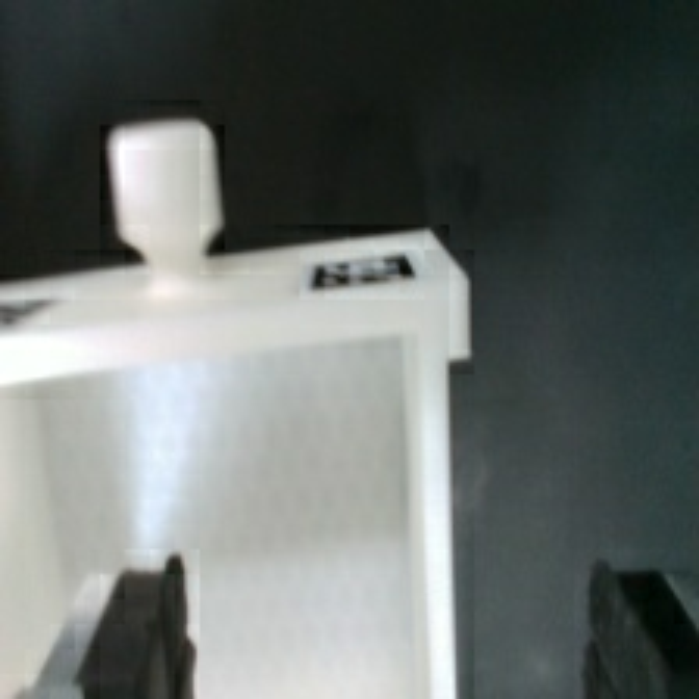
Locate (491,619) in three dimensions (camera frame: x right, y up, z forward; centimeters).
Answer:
(3.9, -4.4, 14.0)

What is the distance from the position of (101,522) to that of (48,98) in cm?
6.1

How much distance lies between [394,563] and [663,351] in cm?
7.5

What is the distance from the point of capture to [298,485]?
130 millimetres

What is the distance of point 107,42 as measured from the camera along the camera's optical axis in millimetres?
112

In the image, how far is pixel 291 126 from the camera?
0.379ft

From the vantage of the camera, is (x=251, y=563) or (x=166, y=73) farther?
(x=251, y=563)

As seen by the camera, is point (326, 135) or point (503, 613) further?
point (503, 613)

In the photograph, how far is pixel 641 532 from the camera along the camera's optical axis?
0.135 meters

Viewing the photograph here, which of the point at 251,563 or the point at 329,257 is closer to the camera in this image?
the point at 329,257

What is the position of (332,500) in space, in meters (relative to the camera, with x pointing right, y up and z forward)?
(-0.006, -0.023, 0.131)

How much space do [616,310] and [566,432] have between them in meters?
0.021

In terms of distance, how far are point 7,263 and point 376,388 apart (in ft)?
0.303

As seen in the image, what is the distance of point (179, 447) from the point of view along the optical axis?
0.419 feet

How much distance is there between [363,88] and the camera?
11.4 centimetres

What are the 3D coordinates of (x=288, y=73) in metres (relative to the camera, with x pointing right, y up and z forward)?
(-0.015, 0.035, 0.113)

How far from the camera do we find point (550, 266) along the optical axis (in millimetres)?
122

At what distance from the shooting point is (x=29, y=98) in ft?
0.374

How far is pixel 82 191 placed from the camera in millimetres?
118

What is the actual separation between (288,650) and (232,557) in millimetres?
22

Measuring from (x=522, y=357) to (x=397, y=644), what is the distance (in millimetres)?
56
